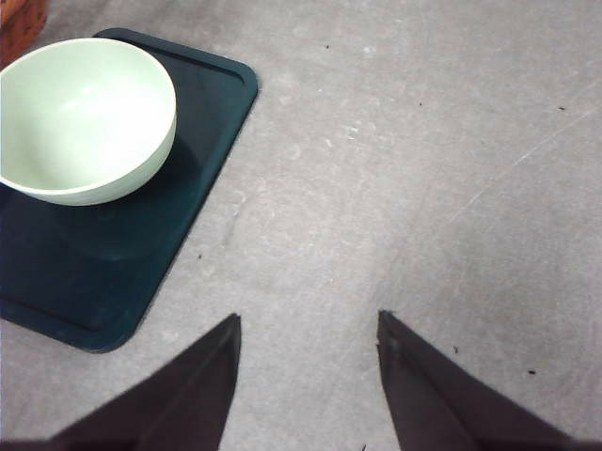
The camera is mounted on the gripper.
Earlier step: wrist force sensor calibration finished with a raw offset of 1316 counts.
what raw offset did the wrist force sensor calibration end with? It ended with a raw offset of 1316 counts.
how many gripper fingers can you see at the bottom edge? Two.
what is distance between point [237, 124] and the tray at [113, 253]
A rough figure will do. 144 mm
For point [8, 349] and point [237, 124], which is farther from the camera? point [237, 124]
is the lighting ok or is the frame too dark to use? Lighting is fine, it's evenly lit and bright enough to see everything clearly.
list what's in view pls A pale green bowl, a dark tray, part of a reddish-brown object in the top left corner, a grey speckled surface and two black gripper fingers.
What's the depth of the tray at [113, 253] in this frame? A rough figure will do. 313 mm
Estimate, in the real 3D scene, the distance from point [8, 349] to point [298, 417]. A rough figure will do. 199 mm
